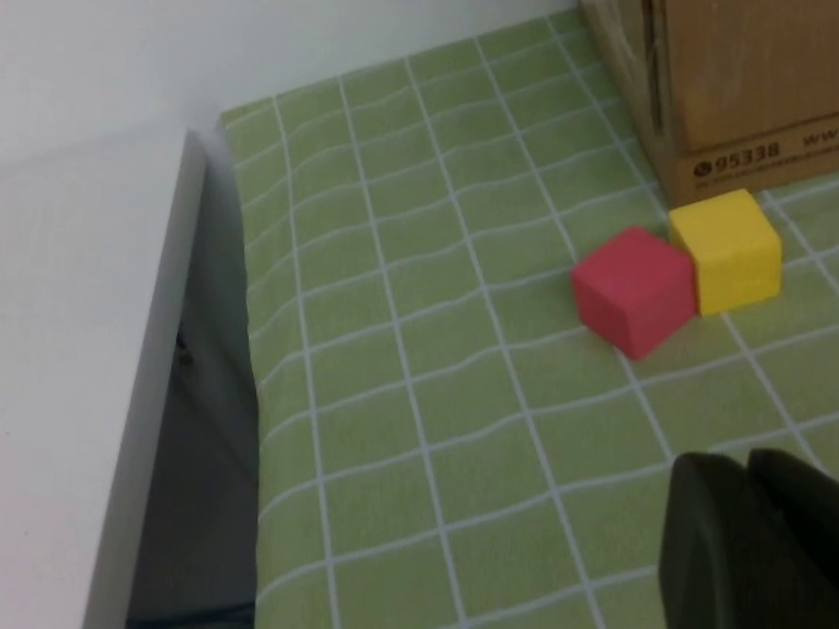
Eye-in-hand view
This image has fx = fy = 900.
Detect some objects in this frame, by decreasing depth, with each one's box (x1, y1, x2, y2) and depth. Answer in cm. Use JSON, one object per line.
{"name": "yellow cube", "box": [669, 189, 782, 316], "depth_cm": 41.1}
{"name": "red cube", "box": [572, 227, 696, 359], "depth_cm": 41.0}

